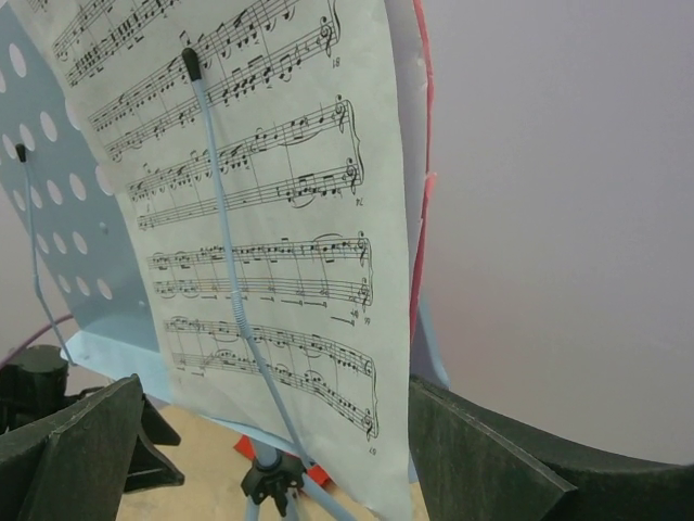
How far is the printed sheet music page beyond where the jaws currently end, along the gripper axis in inches? A rough figure will do. Spell it out. -> four inches
I'm aiming for the printed sheet music page: left or right from here? -> right
